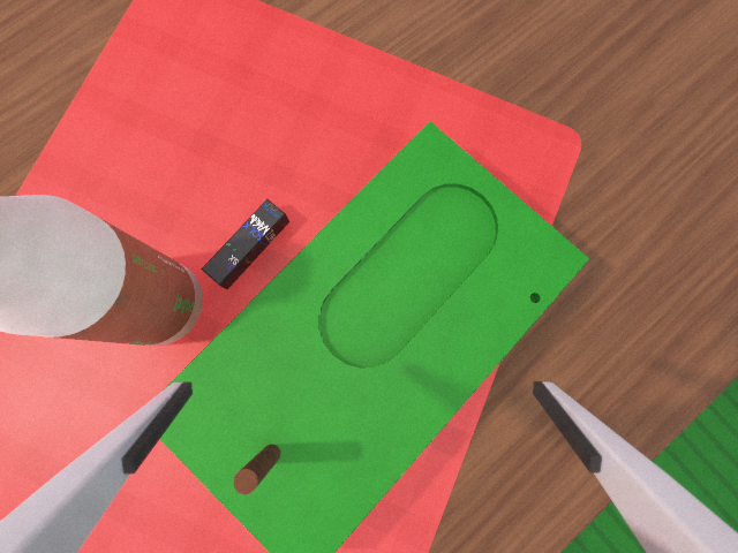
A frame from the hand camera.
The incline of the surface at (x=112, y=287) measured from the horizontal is 90°.
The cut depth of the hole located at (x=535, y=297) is 7 mm.
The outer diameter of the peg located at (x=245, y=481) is 9 mm.
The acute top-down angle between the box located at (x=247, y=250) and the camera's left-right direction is 50°.
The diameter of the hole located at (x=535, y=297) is 5 mm.
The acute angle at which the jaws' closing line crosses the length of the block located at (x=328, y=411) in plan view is 47°.
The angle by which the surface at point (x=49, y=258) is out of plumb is 22°.
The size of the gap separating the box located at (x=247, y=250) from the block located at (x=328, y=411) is 27 mm.
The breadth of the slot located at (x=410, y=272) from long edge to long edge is 46 mm.
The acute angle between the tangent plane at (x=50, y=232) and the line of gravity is 21°.
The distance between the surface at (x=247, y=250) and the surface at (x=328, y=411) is 105 mm.
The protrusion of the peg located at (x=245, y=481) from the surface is 55 mm.
